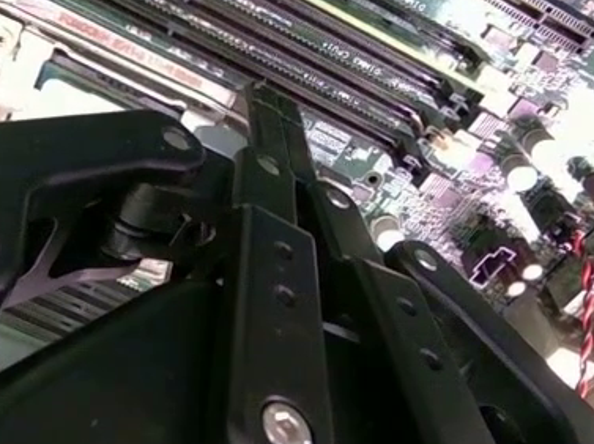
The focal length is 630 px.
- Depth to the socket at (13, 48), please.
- 159 mm
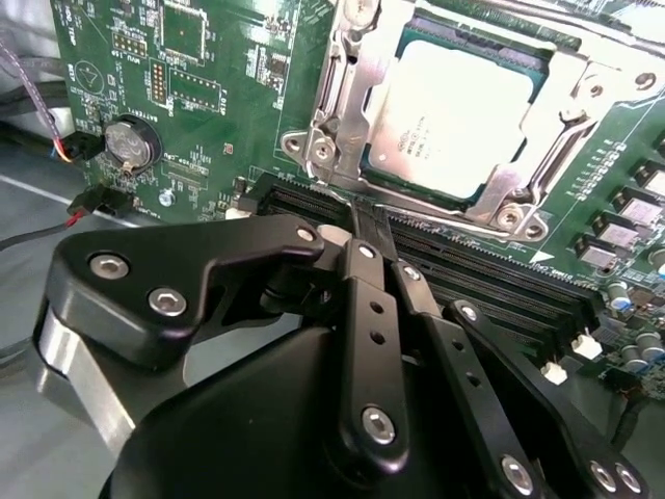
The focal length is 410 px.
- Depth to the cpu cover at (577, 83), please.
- 113 mm
